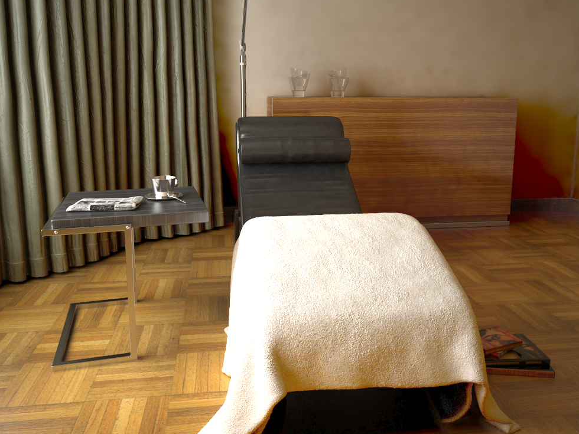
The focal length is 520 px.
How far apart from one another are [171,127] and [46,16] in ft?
3.17

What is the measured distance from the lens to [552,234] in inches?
137

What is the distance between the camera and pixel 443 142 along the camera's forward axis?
3.48m

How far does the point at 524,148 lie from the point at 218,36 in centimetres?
249

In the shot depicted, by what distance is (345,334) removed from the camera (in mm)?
1374

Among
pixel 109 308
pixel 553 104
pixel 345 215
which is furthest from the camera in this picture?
pixel 553 104

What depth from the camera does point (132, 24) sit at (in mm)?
2892

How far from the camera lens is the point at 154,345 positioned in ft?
6.54

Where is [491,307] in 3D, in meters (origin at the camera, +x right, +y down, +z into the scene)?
(0.89, 0.40, 2.33)

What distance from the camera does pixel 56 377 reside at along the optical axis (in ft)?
5.84

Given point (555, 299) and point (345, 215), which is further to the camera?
point (555, 299)

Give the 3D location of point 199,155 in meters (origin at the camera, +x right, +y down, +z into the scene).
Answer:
(-0.59, -0.41, 3.41)

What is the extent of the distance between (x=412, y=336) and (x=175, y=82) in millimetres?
2351

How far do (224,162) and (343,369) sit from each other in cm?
259

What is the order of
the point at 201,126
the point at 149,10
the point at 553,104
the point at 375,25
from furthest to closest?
the point at 553,104 → the point at 375,25 → the point at 201,126 → the point at 149,10

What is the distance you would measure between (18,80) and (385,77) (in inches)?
95.6

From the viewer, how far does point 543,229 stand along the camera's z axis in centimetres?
359

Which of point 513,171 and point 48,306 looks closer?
point 48,306

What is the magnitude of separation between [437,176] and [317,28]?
4.39 ft

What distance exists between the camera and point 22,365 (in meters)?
1.86

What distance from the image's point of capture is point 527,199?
4138 millimetres

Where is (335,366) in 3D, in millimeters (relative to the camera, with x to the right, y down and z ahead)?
(118, 378, 1363)

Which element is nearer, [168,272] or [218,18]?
[168,272]
